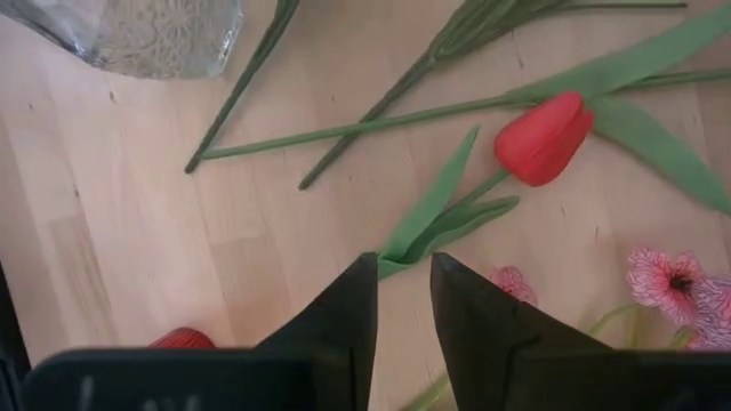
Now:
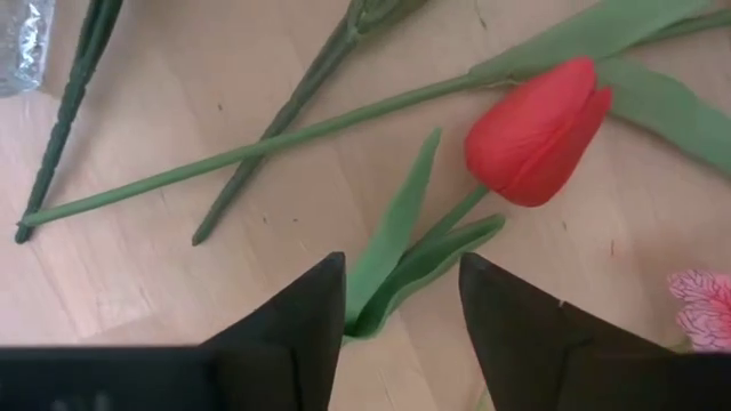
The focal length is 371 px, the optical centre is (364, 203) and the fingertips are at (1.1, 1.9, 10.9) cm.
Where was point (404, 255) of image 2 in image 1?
[438, 216]
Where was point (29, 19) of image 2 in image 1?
[230, 31]
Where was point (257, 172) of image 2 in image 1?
[350, 145]
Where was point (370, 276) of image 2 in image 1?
[413, 226]
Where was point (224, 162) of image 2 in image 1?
[327, 135]
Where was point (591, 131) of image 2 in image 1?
[578, 141]
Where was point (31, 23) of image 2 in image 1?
[230, 33]
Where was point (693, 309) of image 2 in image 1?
[638, 271]
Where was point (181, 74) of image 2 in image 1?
[310, 74]
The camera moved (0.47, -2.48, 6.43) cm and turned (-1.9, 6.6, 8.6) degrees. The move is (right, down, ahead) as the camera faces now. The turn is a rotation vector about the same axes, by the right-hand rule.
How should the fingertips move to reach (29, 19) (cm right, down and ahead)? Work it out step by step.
In image 1: (230, 31)
Lens distortion: small
Corrected for the turn = (230, 31) rotated by (1.9, -6.6, -8.6) degrees = (149, 33)
Parallax in x = 149 - 29 = 120 px
Pixels from centre = 149 - 364 = -215 px
Depth = (focal length × move right - pixels from centre × move ahead) / parallax = (371 × 0.47 - (-215) × 6.43) / 120 = (174.37 - (-1382.45)) / 120 = 1556.82 / 120 = 13.0 cm
Right of the camera ≈ -11.9 cm
Down from the camera ≈ -6.4 cm
From the fingertips = (right, down, depth) - fingertips = (-11.9, -6.4, 13.0) - (1.1, 1.9, 10.9) = (-13.0, -8.3, 2.1) cm
Is that point where the fingertips would close? no
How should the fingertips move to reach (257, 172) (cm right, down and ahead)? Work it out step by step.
In image 1: (350, 145)
Lens distortion: small
Corrected for the turn = (350, 145) rotated by (1.9, -6.6, -8.6) degrees = (297, 138)
Parallax in x = 297 - 257 = 40 px
Pixels from centre = 297 - 364 = -67 px
Depth = (focal length × move right - pixels from centre × move ahead) / parallax = (371 × 0.47 - (-67) × 6.43) / 40 = (174.37 - (-430.81)) / 40 = 605.18 / 40 = 15.1 cm
Right of the camera = (x - centre x) × depth / focal length = (257 - 364) × 15.1 / 371 = -4.4 cm
Down from the camera = (y - centre y) × depth / focal length = (172 - 203) × 15.1 / 371 = -1.3 cm
From the fingertips = (right, down, depth) - fingertips = (-4.4, -1.3, 15.1) - (1.1, 1.9, 10.9) = (-5.5, -3.2, 4.2) cm
Is that point where the fingertips would close? no
